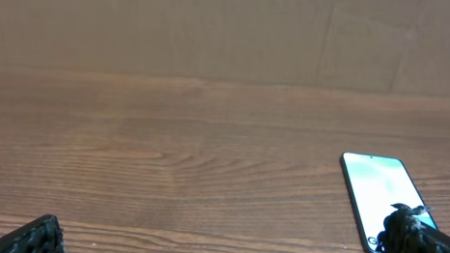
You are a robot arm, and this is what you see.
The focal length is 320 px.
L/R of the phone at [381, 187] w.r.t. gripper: right
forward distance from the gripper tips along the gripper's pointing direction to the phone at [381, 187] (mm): 217
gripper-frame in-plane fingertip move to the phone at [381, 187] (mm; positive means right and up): [192, -153]
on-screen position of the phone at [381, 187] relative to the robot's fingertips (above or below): above
